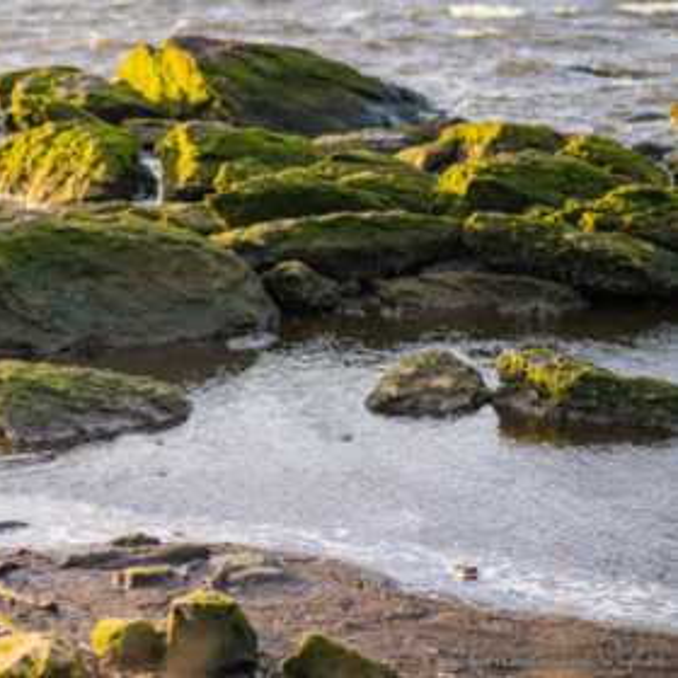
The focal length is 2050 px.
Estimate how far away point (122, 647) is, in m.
10.406
